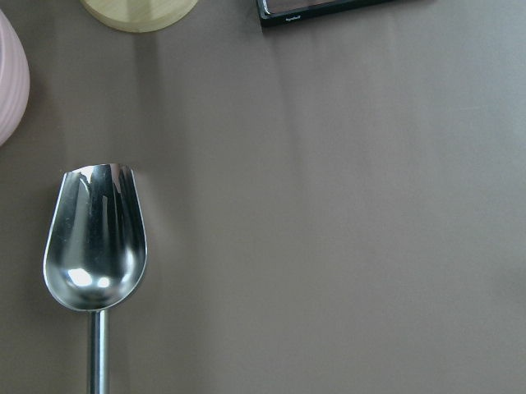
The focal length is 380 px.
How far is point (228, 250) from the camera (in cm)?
39.9
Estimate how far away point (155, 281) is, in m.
0.397
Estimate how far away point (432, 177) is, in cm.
40.6
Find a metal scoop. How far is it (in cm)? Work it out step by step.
Position in the image: (94, 247)
Opposite edges: (42, 266), (137, 286)
Span in the image = √((137 - 42)² + (286 - 266)²) = 97 px
Actual span ≈ 9.2 cm
Distance from the camera = focal length · actual span / span in the image = 380 · 9.2 / 97 = 36.0 cm
